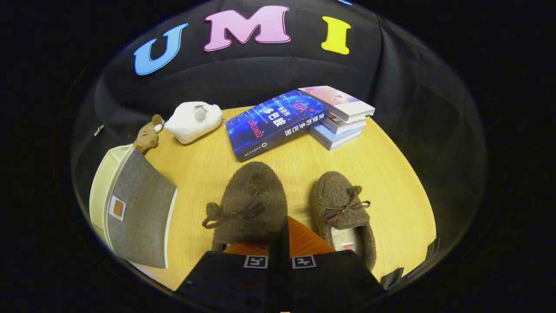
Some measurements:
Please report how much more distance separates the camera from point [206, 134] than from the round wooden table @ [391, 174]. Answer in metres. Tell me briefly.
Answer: About 0.121 metres further away.
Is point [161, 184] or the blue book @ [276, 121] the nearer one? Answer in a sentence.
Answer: Point [161, 184] sits closer.
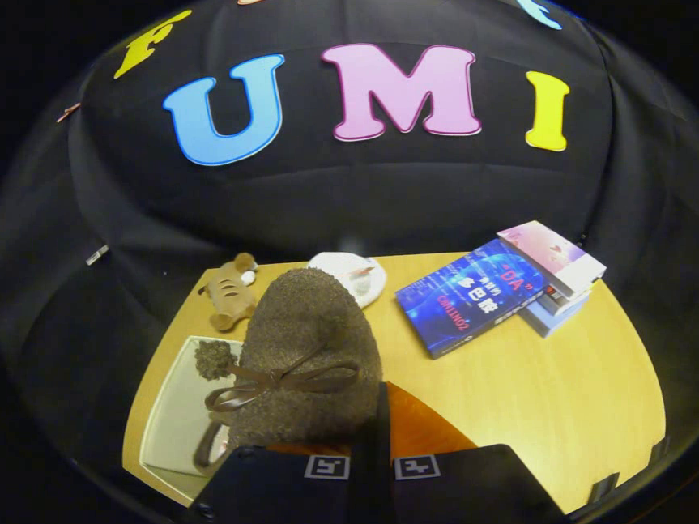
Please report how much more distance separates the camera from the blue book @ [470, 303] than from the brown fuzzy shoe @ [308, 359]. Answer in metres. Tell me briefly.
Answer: About 0.311 metres further away.
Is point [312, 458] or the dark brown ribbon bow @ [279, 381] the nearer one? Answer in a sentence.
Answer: Point [312, 458] sits closer.
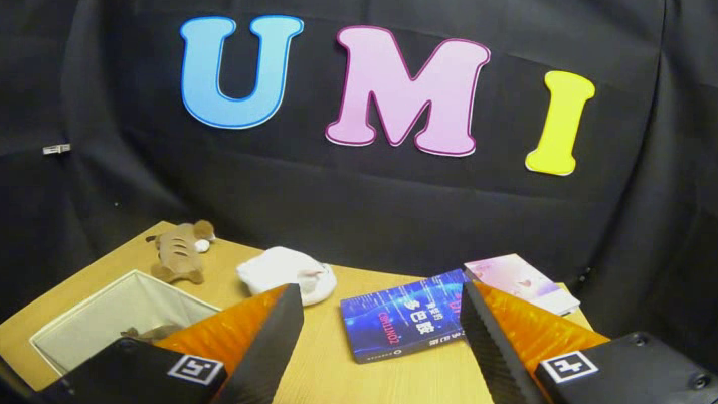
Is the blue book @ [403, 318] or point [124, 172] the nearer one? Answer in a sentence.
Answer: The blue book @ [403, 318] sits closer.
